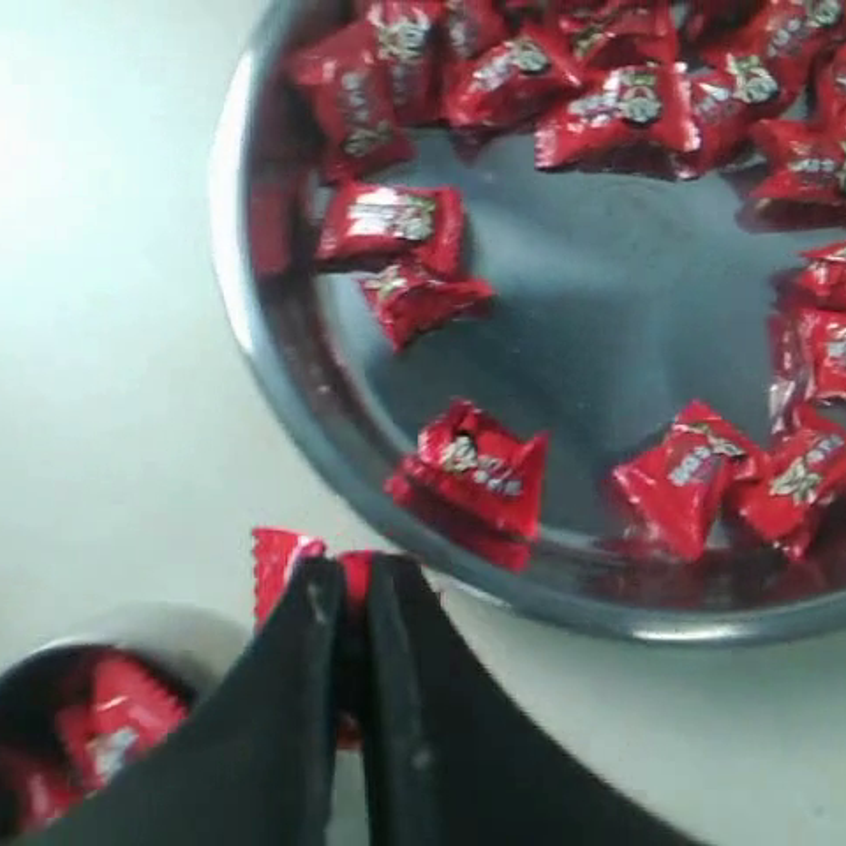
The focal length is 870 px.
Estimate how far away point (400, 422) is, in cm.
25.5
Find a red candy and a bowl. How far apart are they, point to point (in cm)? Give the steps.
Red candy: at (374, 221), depth ≈ 25.5 cm
Bowl: at (633, 281), depth ≈ 25.9 cm
Difference across the image ≈ 7.9 cm
Depth difference = 25.9 - 25.5 = 0.4 cm
Distance = sqrt(difference across the image^2 + depth difference^2) = sqrt(7.9^2 + 0.4^2) = 7.9 cm
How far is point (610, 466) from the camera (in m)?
0.250
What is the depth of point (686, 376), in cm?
25.3
